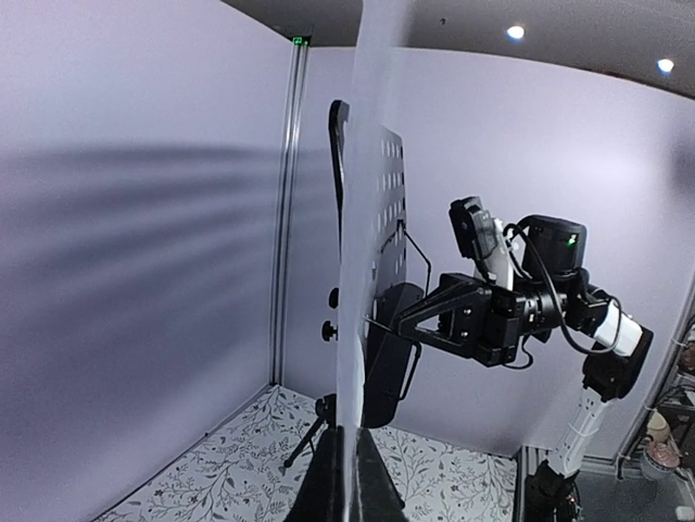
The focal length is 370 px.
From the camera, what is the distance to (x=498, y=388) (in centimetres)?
82.4

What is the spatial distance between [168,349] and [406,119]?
70.2 cm

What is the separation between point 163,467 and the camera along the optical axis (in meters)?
0.65

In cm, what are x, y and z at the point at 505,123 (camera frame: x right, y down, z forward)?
(34.7, -28.4, 71.1)

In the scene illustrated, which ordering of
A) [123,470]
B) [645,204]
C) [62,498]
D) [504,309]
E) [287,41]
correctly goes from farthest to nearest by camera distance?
[287,41] > [645,204] > [123,470] > [62,498] > [504,309]

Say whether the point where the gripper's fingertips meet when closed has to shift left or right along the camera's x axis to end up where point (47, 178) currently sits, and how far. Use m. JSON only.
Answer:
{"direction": "left", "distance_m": 0.391}

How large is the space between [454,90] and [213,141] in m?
0.52

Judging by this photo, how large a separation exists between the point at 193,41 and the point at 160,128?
17.5cm

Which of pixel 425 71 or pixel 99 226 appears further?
pixel 425 71

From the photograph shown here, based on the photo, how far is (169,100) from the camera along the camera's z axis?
1.771 ft

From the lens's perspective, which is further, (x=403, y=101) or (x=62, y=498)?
(x=403, y=101)

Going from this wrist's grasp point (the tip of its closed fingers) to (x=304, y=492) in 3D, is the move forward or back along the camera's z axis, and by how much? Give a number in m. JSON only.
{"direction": "back", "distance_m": 0.030}

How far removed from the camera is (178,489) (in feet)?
1.97

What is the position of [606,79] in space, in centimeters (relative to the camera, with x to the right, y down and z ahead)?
(56.8, -38.0, 60.0)

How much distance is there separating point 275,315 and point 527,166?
74.3cm

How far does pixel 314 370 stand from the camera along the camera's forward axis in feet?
3.34

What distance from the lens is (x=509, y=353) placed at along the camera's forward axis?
0.30 meters

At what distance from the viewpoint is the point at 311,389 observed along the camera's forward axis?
1.04 meters

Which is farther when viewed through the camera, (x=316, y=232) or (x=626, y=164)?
(x=316, y=232)

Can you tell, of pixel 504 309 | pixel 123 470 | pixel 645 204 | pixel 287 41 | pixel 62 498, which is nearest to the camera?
pixel 504 309

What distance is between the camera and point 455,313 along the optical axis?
0.31 meters

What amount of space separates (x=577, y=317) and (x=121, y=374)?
0.69 m

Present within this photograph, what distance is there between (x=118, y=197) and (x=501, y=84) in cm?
76.9

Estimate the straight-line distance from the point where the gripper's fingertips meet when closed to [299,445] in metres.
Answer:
0.76

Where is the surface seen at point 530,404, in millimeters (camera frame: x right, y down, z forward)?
(467, 370, 798)

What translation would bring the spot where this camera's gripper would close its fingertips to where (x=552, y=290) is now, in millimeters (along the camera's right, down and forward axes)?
(205, -17, 232)

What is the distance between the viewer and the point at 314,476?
6.9 centimetres
